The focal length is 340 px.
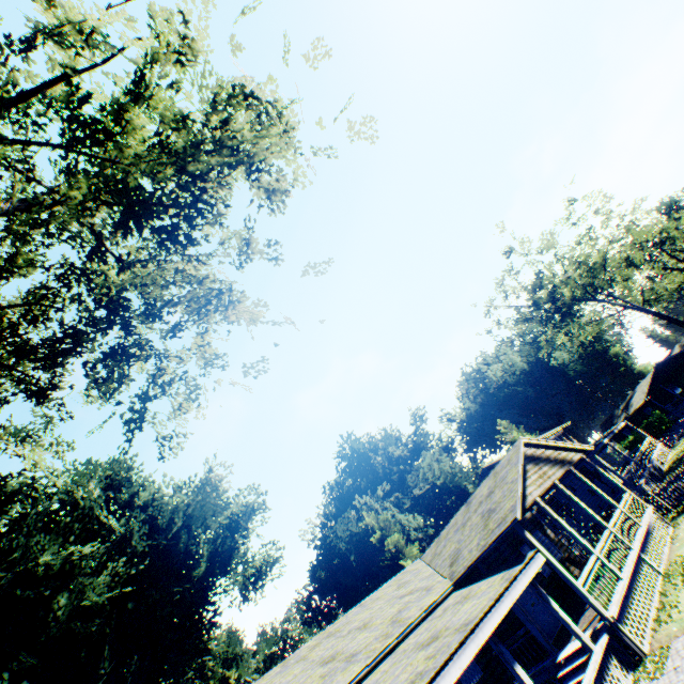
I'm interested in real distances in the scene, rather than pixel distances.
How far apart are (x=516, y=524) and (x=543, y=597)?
2.19 metres

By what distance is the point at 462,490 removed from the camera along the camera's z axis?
4803cm

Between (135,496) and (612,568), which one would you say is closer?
(612,568)

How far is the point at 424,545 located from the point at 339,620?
31.1m

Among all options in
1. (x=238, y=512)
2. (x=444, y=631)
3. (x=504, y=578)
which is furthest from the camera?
(x=238, y=512)

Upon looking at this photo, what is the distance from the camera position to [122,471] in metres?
35.0

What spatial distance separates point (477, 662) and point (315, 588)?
127 ft

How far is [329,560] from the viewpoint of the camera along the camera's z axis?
151 ft

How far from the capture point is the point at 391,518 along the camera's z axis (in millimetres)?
43531

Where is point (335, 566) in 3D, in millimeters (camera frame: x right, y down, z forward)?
(-958, 31020, 47156)

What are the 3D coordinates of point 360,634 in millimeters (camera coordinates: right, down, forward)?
(716, 11191, 13094)

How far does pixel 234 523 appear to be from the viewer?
119 feet

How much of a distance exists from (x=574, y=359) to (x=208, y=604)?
251 ft

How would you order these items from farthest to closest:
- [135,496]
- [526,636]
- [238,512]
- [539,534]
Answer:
[238,512]
[135,496]
[539,534]
[526,636]

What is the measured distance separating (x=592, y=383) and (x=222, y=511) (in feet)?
263

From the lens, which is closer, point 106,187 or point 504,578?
point 106,187

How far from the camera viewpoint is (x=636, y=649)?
10.0 metres

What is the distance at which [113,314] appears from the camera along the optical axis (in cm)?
764

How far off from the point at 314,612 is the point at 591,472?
1536 inches

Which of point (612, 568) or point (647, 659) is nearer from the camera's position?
point (647, 659)

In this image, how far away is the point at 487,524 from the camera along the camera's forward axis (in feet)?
45.6

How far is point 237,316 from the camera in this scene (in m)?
7.54

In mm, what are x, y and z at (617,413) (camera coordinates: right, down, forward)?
(50318, 12995, 62531)
